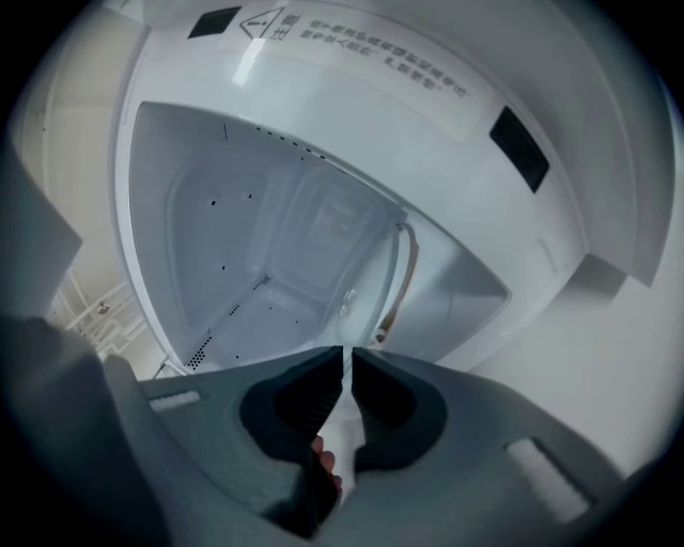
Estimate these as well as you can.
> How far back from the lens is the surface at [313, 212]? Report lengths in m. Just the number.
0.291
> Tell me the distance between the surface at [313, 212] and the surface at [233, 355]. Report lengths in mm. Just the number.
288
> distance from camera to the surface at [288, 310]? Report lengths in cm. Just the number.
34.7
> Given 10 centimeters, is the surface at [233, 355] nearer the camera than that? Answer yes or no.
No.
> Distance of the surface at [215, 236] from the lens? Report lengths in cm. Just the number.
17.0
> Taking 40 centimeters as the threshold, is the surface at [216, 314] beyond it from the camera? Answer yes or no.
No.
